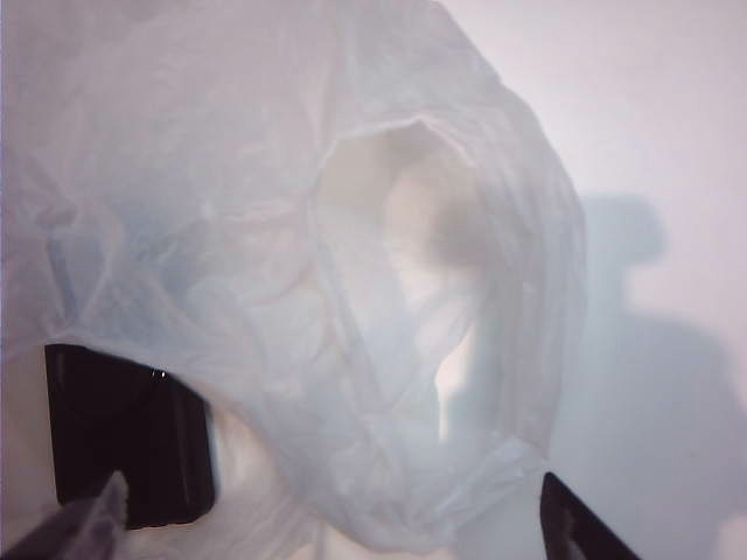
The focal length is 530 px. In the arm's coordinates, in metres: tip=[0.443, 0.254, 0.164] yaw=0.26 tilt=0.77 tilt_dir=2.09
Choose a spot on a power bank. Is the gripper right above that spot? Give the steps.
Power bank: pixel (126, 438)
Going straight down, the gripper lands at: (431, 428)
Gap right in the picture ~ -0.124 m
Gap up in the picture ~ -0.007 m
Picture right, in the arm's axes = (cos(yaw), sin(yaw)) = (cos(0.26), sin(0.26)) = (0.966, 0.257)
Picture up, in the arm's axes = (-sin(yaw), cos(yaw)) = (-0.257, 0.966)
Move = gap right * picture right + gap up * picture up = -0.124 * (0.966, 0.257) + (-0.007) * (-0.257, 0.966) = (-0.118, -0.039) m
Goal = tip + move = (0.443, 0.254) + (-0.118, -0.039) = (0.325, 0.215) m
Length of the move = sqrt((-0.118)**2 + (-0.039)**2) = 0.124 m
Lined up (within 0.02 m)? 0.124 >= 0.02, so no
